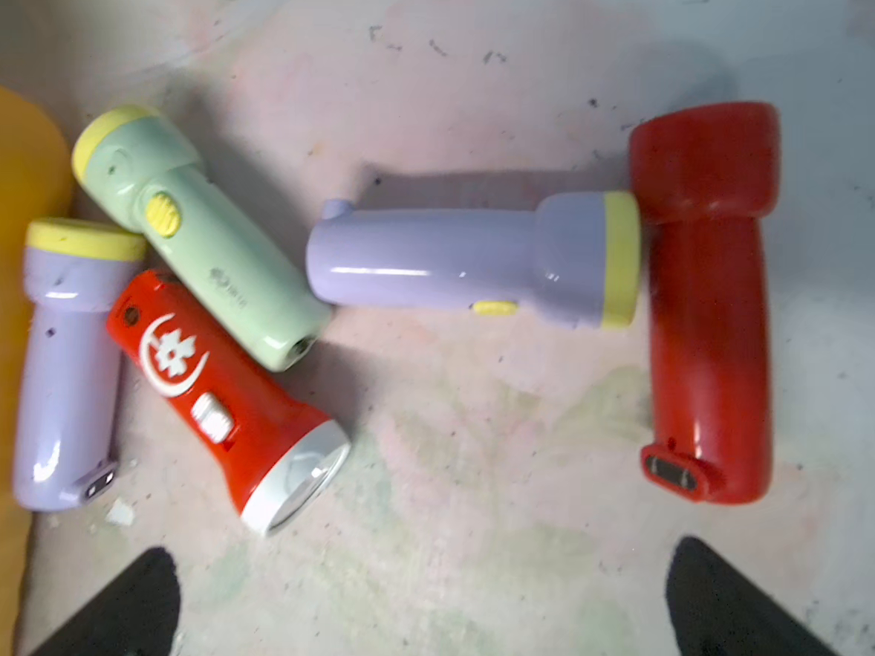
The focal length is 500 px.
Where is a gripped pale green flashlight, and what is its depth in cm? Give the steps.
Position in the image: (137, 163)
Edges: (93, 121), (313, 341)
Size in pixels = sqrt((313 - 93)^2 + (341 - 121)^2) = 311 px
Real size ≈ 12.3 cm
Distance from the camera = focal length * real size / size in pixels = 500 * 12.3 / 311 = 19.8 cm
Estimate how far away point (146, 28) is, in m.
0.26
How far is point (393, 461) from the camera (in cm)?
22.2
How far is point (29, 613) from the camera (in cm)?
26.3
